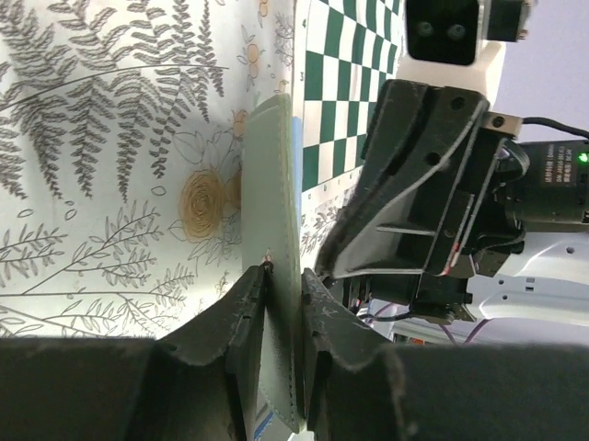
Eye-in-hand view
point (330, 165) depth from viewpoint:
389mm
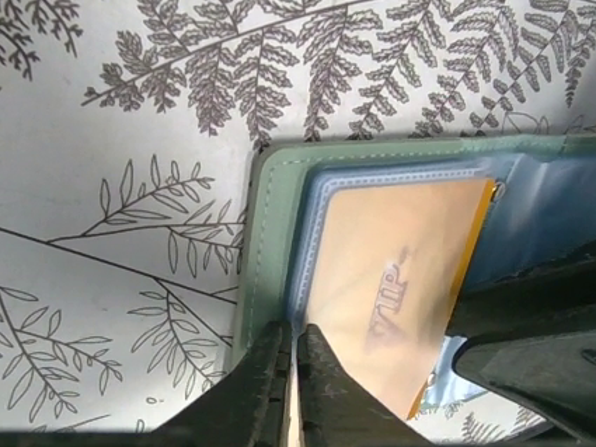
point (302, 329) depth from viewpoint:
151mm
